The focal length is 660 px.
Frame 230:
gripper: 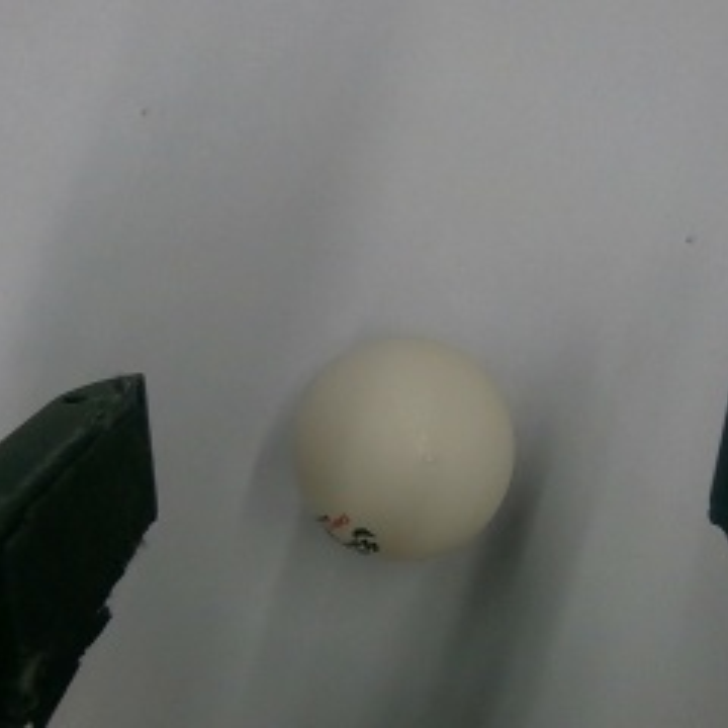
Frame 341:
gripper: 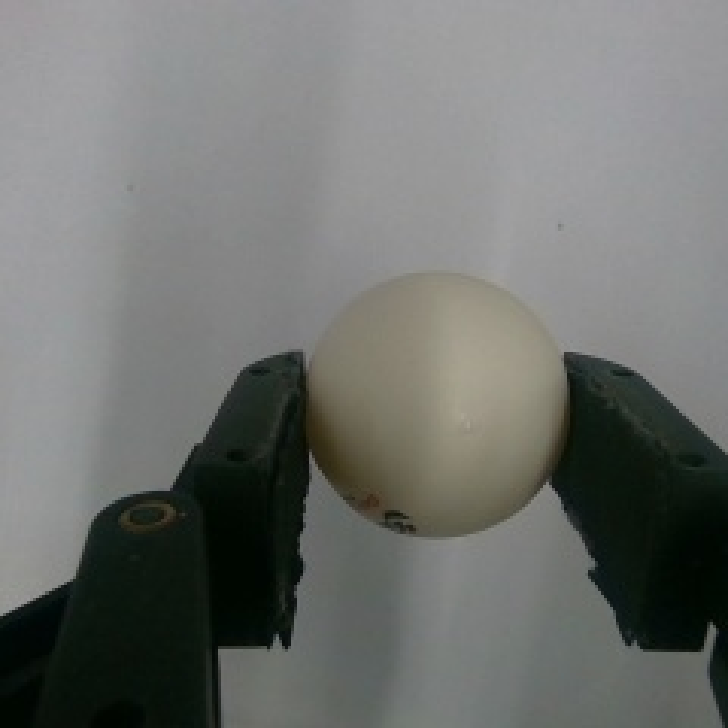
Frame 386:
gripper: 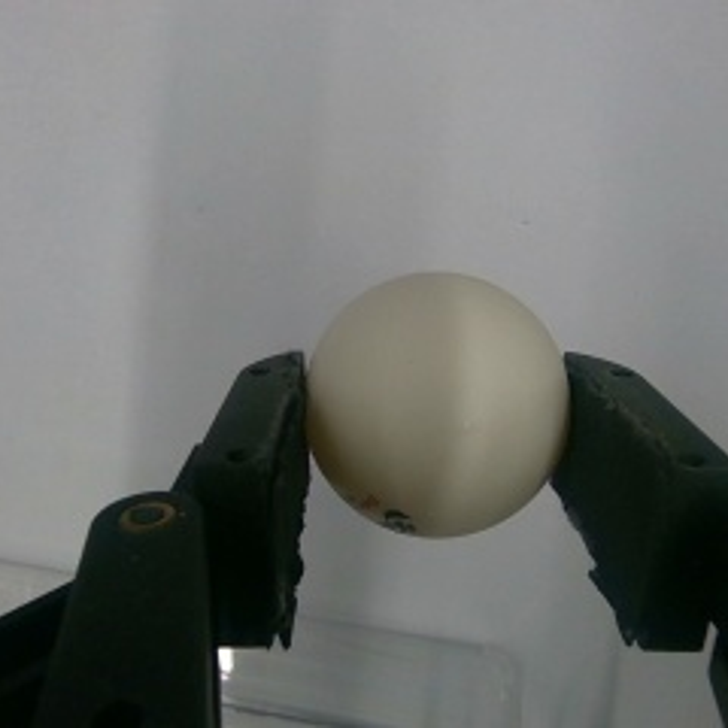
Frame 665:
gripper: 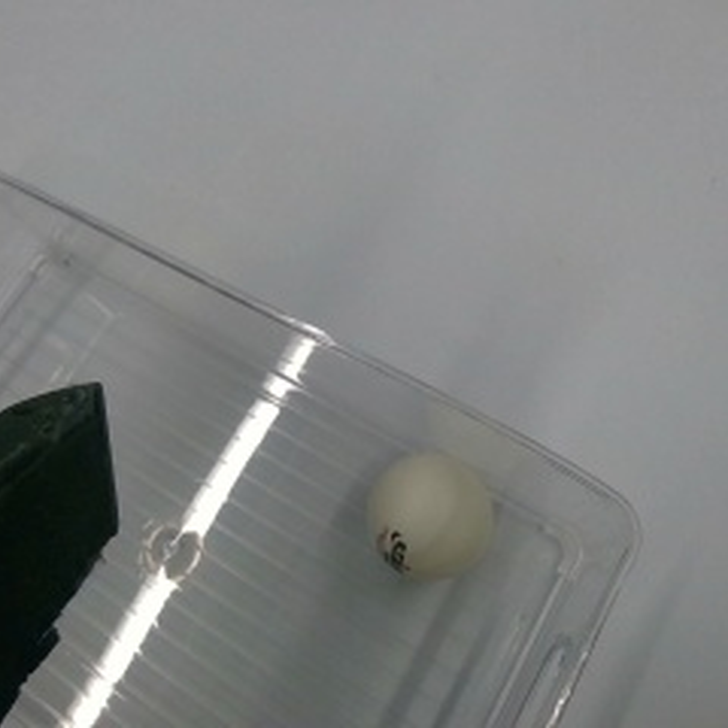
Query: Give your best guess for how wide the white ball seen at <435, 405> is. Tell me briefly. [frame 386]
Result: Somewhere near 1.4 inches.
